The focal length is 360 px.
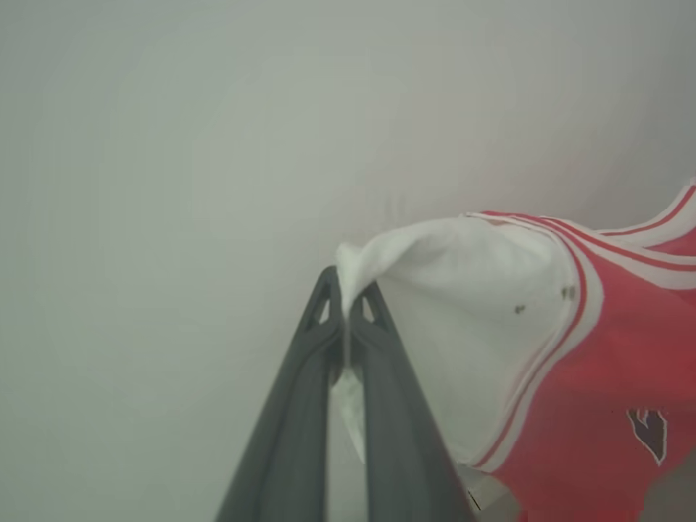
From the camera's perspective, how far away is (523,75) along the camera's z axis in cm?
26.5

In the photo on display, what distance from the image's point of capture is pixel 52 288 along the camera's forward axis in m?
0.263

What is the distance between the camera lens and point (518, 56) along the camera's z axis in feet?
0.848

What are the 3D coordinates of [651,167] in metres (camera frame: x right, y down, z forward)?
(0.292, -0.090, 0.319)

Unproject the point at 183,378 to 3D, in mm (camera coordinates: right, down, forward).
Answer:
(-142, 102, 314)

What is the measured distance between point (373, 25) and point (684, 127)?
0.315 metres

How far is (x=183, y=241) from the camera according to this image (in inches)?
10.57

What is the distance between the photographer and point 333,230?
0.940ft

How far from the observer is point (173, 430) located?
0.334m

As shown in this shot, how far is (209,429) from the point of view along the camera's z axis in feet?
1.121

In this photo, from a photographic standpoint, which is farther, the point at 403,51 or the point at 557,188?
the point at 557,188

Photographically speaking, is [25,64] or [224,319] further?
[224,319]

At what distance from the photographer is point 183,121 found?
237 mm

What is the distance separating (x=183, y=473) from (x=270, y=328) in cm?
18.6

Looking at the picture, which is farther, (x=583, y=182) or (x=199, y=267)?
(x=583, y=182)

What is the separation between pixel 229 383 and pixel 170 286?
105mm

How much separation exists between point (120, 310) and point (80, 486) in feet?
0.663
